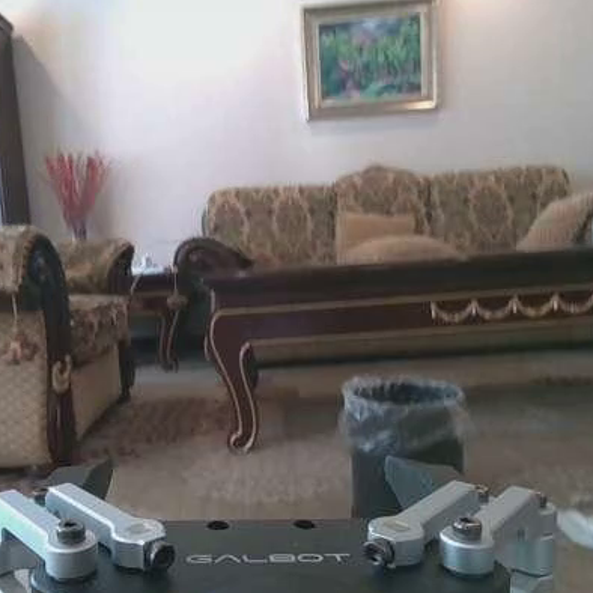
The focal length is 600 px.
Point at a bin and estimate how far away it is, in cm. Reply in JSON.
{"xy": [402, 434], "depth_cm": 108.9}
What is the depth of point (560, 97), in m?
3.55
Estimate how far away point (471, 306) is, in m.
1.63
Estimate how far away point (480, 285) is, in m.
1.61
